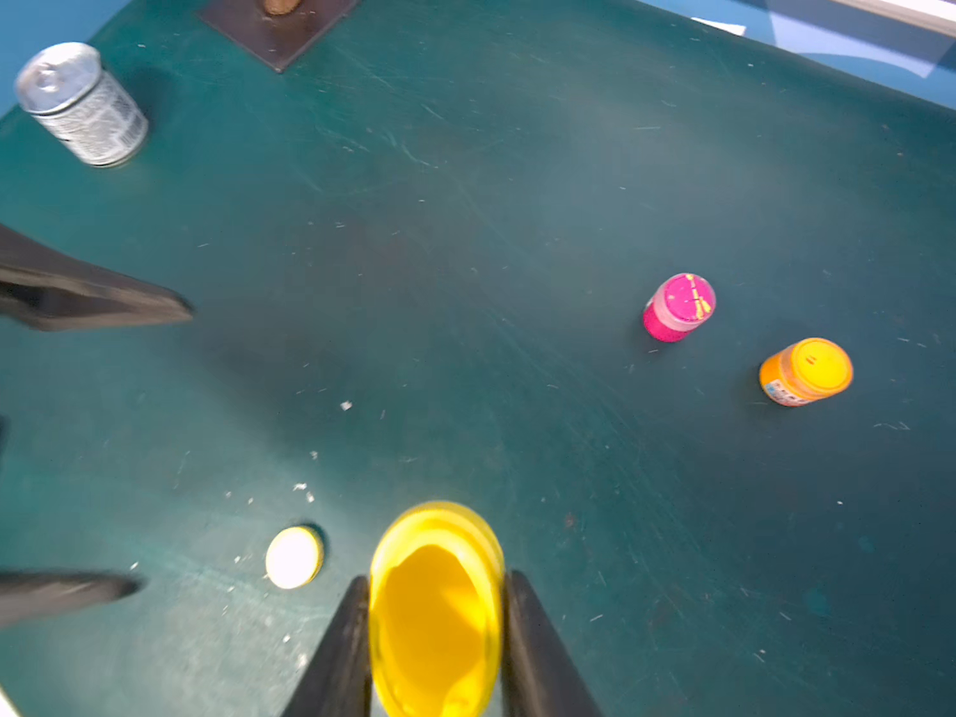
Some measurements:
Along the camera's viewing axis, the tin can located at (71,94) is 0.367 m out.
A grasp on the tin can located at (71,94) requires a jaw opening of about 0.071 m.
Measured from the camera, the small magenta paint jar located at (681,302) is 0.285 m away.
